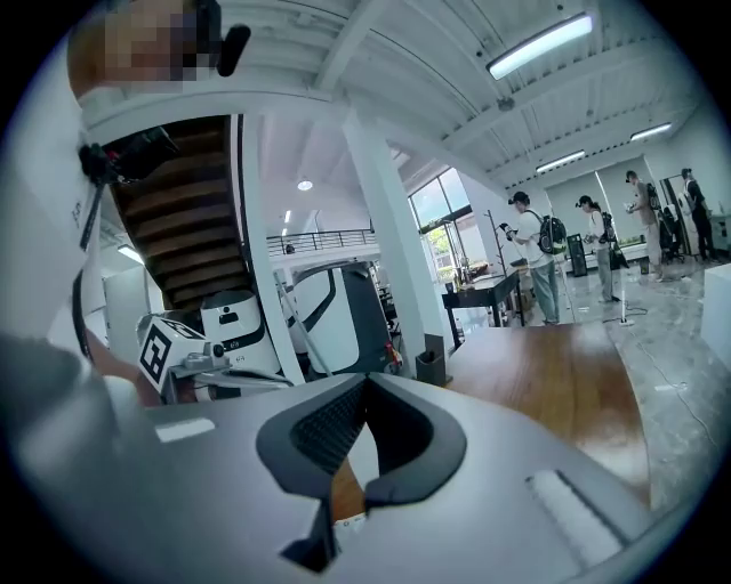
[INFO] viewer distance to the point at column 305, row 209: 5.1 m
[INFO] depth to the point at column 332, row 135: 3.0 m
[INFO] the point at column 393, row 346 observed depth: 1.4 m
